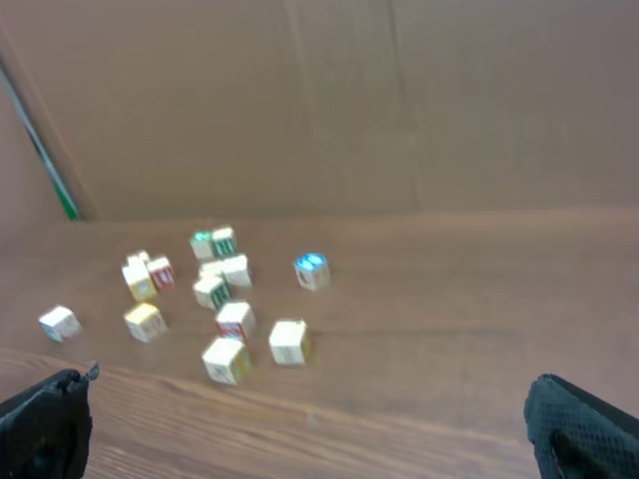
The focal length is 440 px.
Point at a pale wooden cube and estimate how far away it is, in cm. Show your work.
Location: (225, 355)
Endpoints: (211, 378), (242, 343)
Span in the image = √((242 − 211)² + (378 − 343)²) = 47 px
Actual span ≈ 4.6 cm
Distance from the camera = focal length × actual span / span in the image = 440 × 4.6 / 47 = 43.1 cm
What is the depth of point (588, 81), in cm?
49.7
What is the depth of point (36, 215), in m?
1.035
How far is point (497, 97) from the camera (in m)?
0.545
